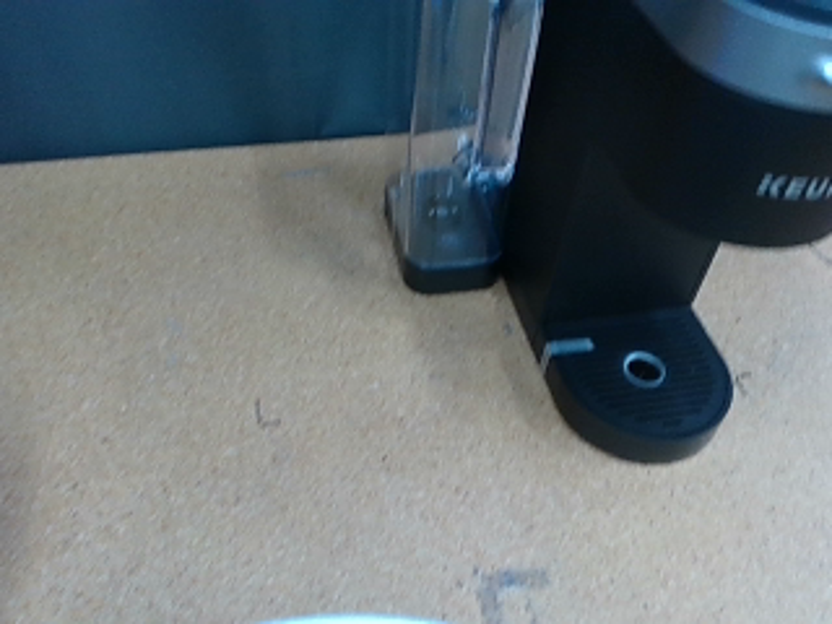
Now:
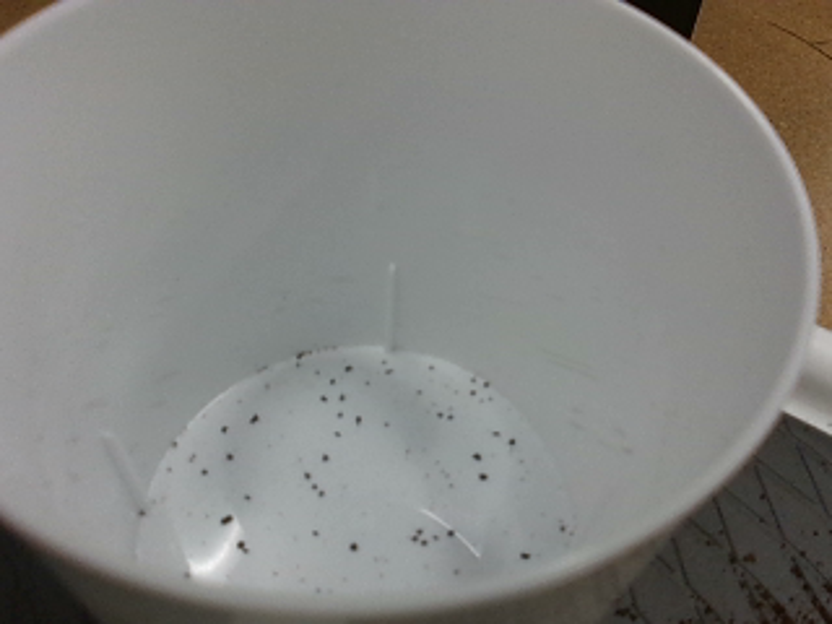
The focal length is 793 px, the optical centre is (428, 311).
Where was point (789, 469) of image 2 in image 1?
out of view
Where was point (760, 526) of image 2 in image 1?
out of view
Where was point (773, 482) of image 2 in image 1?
out of view
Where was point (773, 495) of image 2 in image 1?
out of view
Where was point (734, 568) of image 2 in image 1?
out of view
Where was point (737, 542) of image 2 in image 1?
out of view
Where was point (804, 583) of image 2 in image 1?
out of view
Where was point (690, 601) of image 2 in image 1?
out of view
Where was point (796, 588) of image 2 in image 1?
out of view
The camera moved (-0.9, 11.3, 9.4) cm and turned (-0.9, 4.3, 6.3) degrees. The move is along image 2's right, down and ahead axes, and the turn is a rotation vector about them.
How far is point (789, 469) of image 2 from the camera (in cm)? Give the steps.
Match in image 1: out of view, so can't triangulate
Estimated depth ≈ 14.4 cm
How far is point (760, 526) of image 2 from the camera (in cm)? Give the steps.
Match in image 1: out of view, so can't triangulate
Estimated depth ≈ 13.6 cm
